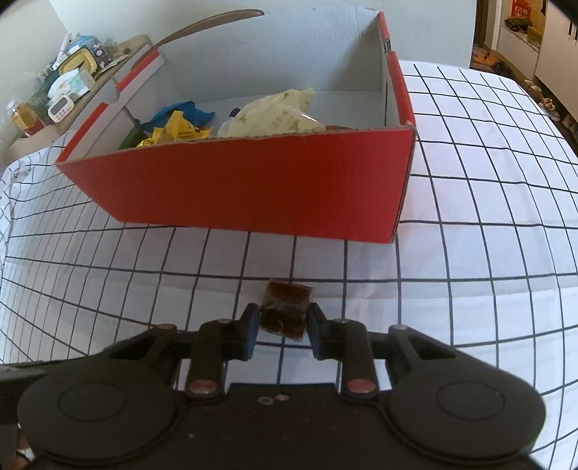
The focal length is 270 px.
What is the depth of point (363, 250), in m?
0.189
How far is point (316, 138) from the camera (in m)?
0.101
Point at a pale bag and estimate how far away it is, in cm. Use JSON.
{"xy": [278, 114], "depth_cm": 15.6}
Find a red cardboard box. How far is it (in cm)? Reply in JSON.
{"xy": [252, 188], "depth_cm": 14.9}
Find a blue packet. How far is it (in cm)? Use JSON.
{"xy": [193, 114], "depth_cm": 25.0}
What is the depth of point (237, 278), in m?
0.200
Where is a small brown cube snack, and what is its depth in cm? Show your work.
Position in the image: (287, 304)
Endpoints: (279, 335), (289, 283)
Apparent span = sqrt((289 - 279)**2 + (335 - 283)**2) = 53 px
Physical span ~ 3.0 cm
Distance from the camera = focal length * physical span / apparent span = 270 * 3.0 / 53 = 15.3 cm
